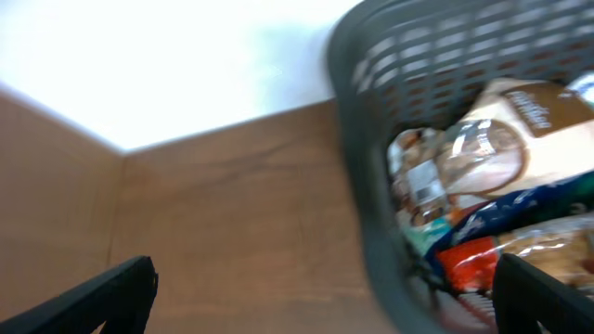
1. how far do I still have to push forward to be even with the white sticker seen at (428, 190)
Around 25cm to go.
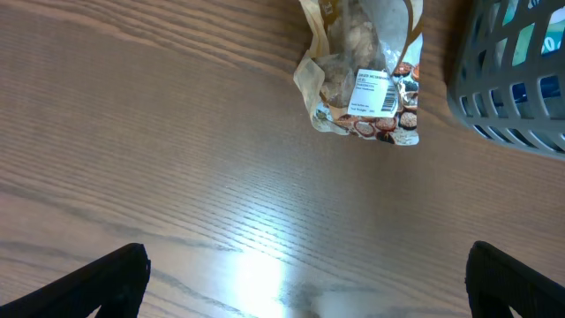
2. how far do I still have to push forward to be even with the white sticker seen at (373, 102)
Around 18cm to go.
